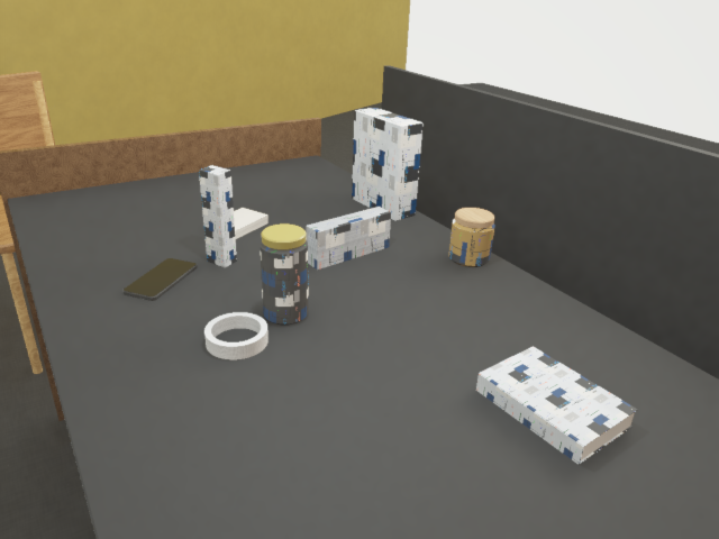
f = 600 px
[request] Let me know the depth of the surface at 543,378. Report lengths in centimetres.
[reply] 82.4
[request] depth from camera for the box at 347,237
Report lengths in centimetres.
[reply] 116.9
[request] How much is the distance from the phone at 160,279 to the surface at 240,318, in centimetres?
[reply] 22.3
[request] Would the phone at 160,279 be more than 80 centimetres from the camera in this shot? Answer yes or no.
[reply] yes
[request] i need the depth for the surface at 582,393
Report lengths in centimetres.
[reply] 79.8
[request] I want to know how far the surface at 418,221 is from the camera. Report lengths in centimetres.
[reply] 138.6
